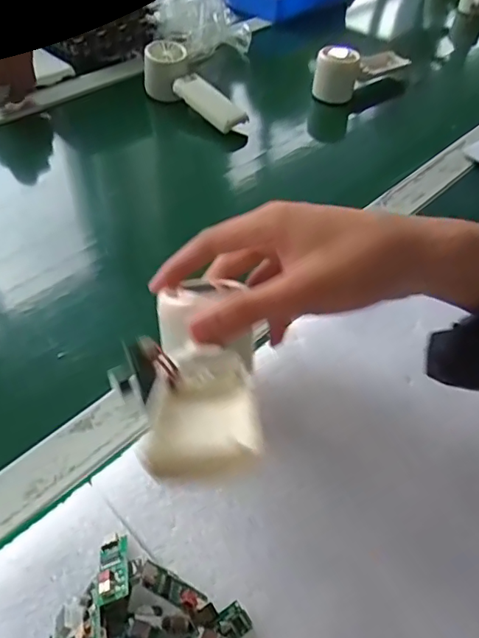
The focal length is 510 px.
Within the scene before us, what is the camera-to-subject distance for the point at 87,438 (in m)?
0.345

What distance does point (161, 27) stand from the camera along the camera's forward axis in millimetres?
792

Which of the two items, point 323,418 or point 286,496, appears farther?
point 323,418

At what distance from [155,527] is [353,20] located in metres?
2.557

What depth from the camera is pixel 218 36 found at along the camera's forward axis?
80.0cm

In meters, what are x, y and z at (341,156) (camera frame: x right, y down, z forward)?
(0.140, -0.222, 0.702)

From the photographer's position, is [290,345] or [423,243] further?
[290,345]

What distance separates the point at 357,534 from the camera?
0.940ft

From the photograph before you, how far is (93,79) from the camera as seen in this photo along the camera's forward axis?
2.301ft

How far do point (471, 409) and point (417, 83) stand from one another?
0.998 meters

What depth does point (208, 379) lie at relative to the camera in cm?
25.5

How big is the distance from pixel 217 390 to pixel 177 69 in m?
0.542

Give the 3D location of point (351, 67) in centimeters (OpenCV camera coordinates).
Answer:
(14.9, -33.3, 67.8)

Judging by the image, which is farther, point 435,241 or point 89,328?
point 89,328

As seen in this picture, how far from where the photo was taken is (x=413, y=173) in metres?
0.592

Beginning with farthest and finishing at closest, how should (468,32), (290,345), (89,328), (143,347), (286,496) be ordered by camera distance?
(468,32) → (89,328) → (290,345) → (286,496) → (143,347)

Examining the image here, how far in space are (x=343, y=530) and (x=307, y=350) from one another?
0.416 feet

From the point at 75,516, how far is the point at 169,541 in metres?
0.053

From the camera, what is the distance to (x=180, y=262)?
306 mm

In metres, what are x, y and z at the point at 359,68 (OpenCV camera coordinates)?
(0.161, -0.337, 0.689)

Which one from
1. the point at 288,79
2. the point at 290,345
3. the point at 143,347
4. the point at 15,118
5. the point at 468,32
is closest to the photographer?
the point at 143,347

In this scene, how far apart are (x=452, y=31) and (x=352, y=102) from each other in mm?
472

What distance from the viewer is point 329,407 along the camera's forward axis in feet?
1.100
